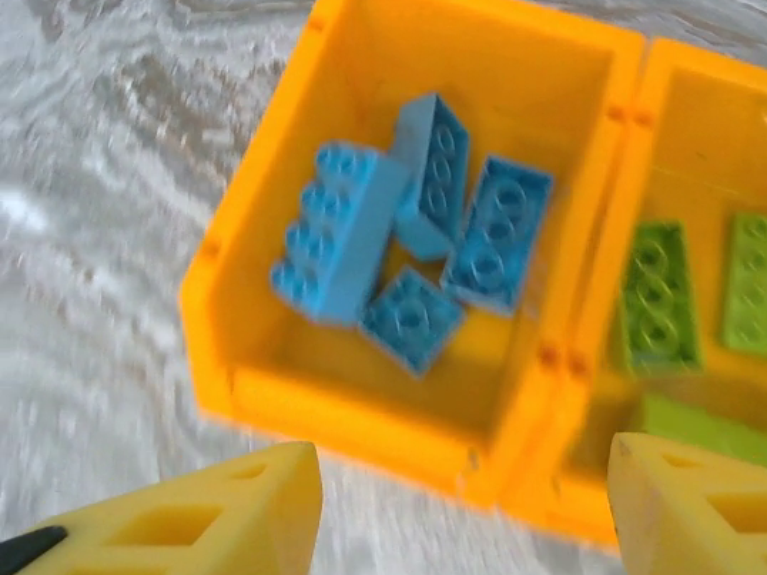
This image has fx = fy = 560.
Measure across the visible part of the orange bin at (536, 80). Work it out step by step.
Physical size ≈ 11.9 cm
Edges: (236, 175), (580, 276)
Apparent size = sqrt((580 - 236)^2 + (276 - 175)^2) = 359 px
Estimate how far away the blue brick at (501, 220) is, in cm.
24.7
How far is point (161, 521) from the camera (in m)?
0.07
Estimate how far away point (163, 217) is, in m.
0.26
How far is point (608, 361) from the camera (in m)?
0.24
